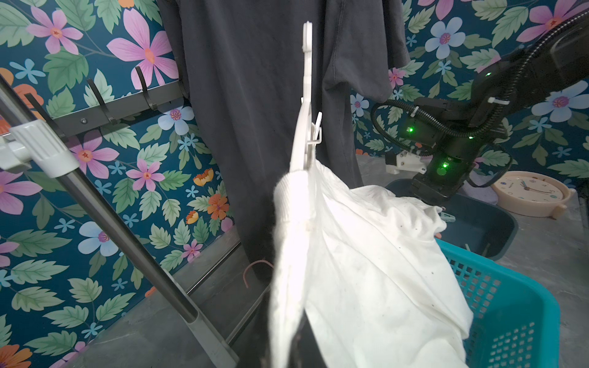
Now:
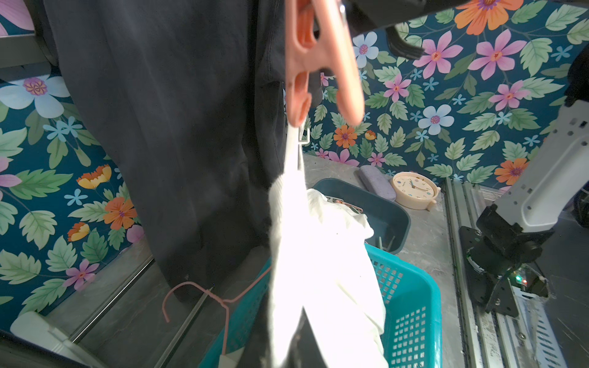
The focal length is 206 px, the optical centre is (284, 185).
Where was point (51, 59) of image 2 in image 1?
[185, 94]
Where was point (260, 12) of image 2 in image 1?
[325, 27]
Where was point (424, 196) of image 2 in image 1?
[545, 199]
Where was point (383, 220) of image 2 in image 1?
[477, 226]
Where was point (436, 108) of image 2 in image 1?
[561, 87]
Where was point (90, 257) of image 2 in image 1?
[198, 238]
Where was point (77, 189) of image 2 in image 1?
[193, 185]
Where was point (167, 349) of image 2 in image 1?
[248, 315]
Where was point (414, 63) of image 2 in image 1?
[519, 38]
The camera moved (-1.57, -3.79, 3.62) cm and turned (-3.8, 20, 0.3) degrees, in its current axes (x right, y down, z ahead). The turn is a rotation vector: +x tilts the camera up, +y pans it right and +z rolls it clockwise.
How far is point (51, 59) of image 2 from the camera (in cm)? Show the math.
Match in image 1: (185, 94)
Lens distortion: small, but non-square pixels can throw off triangulation
Estimated depth ≈ 29.5 cm
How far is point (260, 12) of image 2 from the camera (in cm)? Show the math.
Match in image 1: (325, 27)
Lens distortion: small, but non-square pixels can throw off triangulation
Estimated depth ≈ 27.4 cm
